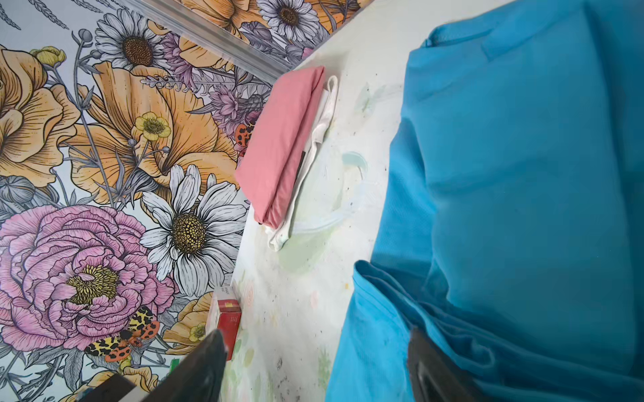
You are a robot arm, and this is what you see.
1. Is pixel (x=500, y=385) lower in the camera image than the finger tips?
Yes.
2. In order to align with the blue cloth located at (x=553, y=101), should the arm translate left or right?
Right.
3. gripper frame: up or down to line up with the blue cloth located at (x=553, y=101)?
Up.
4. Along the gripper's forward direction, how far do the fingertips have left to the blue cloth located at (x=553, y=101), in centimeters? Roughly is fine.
5 cm.
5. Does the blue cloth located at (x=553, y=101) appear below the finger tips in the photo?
No.
